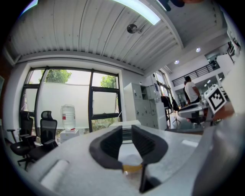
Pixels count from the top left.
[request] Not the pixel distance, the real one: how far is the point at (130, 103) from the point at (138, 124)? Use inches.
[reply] 29.3 inches
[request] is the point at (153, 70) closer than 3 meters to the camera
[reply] yes
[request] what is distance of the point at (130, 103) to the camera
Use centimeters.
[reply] 137.8 centimeters
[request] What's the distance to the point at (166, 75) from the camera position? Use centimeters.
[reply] 529.7 centimeters
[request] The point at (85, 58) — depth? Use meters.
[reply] 1.245 meters
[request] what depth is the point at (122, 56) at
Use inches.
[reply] 65.9 inches
